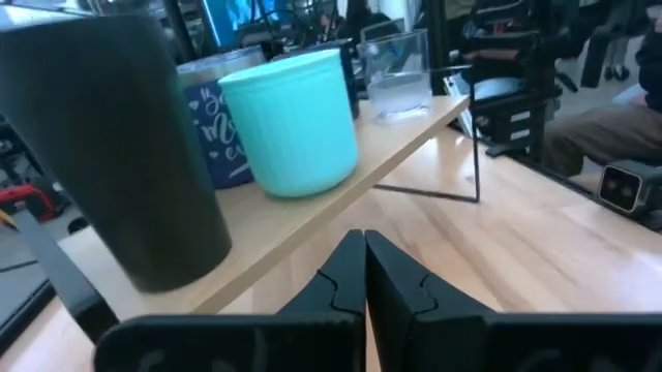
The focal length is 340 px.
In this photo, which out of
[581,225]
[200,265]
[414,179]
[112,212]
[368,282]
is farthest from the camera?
[414,179]

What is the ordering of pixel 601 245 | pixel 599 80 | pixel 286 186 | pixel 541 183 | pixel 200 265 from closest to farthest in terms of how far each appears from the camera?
pixel 200 265
pixel 286 186
pixel 601 245
pixel 541 183
pixel 599 80

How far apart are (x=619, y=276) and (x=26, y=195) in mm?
4811

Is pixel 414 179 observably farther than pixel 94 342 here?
Yes

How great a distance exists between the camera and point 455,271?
34.9 cm

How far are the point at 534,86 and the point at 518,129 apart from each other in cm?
11.1

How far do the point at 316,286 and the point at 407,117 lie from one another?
309 mm

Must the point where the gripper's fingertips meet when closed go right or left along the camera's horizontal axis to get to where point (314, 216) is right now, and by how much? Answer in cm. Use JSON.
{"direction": "left", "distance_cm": 2.2}

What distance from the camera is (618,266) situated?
0.307 meters

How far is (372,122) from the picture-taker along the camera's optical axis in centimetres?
38.2

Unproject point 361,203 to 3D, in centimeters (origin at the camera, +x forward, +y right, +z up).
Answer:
(52.6, 4.4, -2.1)

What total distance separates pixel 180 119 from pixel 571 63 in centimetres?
85.6

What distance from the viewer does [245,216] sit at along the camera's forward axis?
0.241 m

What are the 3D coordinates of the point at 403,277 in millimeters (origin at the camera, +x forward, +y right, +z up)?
(72, 15, -19)

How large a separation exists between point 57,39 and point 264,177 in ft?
0.438

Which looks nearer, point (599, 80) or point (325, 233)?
point (325, 233)

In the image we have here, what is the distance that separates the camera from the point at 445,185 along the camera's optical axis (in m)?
0.519

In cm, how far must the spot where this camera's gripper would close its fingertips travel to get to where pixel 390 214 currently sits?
37.6

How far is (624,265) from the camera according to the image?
0.307 meters

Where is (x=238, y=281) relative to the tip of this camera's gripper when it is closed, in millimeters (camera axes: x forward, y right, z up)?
(71, -61, -31)

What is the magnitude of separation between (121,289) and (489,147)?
0.600m

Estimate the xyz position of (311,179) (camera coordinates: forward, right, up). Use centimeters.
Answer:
(23.3, -1.5, 0.7)

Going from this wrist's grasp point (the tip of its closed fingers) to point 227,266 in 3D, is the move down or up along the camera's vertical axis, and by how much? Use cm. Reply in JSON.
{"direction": "down", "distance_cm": 2.5}

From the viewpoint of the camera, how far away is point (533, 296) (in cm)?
29.9

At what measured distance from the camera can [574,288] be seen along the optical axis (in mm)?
296

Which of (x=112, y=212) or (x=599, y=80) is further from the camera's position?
(x=599, y=80)

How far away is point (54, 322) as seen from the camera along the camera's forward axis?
423mm
